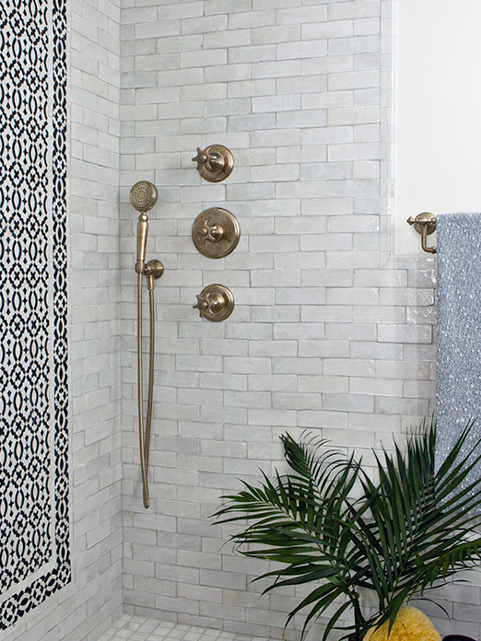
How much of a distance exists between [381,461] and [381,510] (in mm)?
270

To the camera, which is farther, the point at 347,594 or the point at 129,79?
the point at 129,79

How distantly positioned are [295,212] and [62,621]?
58.3 inches

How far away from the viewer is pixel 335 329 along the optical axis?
2.29 m

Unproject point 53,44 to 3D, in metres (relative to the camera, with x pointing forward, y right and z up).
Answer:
(2.13, -0.55, 0.82)

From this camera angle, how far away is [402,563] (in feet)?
6.35

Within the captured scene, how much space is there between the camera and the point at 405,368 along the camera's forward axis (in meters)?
2.23

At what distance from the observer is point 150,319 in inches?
95.5

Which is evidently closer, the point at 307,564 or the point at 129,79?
the point at 307,564

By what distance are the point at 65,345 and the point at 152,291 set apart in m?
0.37

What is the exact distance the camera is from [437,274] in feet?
6.70

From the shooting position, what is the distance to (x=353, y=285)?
2.27 metres

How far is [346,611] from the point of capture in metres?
2.30

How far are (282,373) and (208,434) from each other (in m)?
0.34

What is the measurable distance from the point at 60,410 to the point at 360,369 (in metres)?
0.95

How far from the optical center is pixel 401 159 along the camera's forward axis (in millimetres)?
2241

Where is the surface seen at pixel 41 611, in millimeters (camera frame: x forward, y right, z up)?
(2072, -584, -855)

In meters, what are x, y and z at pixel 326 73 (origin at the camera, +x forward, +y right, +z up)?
(2.28, 0.27, 0.79)

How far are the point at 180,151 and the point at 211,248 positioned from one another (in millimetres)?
359

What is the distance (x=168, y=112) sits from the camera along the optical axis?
8.13 ft
